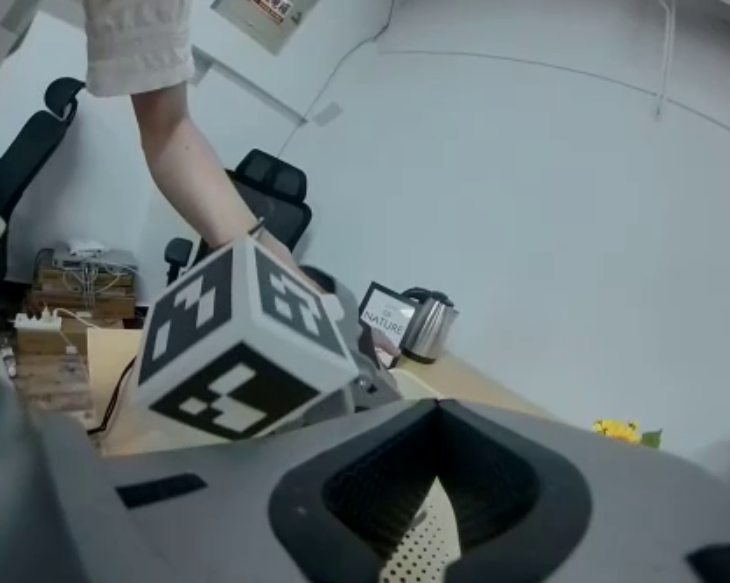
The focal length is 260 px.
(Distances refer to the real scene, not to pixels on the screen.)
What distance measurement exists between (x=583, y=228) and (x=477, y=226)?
16.54 inches

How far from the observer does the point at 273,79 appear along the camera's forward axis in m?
1.309

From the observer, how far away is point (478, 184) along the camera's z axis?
0.978 metres

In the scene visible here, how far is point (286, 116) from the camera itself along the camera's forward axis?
4.843ft

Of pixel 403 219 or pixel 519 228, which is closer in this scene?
pixel 519 228

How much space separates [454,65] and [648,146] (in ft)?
3.439

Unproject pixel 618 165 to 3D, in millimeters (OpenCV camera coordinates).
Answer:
(928, -480, 633)

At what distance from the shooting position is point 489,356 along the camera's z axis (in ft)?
3.033

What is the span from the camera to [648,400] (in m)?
0.552

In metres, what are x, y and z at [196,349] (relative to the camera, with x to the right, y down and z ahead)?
(-0.060, 0.020, 0.090)

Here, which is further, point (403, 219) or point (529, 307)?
point (403, 219)

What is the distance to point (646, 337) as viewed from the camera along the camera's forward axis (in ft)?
1.890

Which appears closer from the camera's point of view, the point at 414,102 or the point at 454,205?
the point at 454,205

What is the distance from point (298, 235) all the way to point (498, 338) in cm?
113.9

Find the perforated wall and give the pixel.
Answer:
(415, 569)

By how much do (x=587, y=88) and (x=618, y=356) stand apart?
3.722 feet

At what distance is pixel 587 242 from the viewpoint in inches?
28.29

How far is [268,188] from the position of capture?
1.312 meters
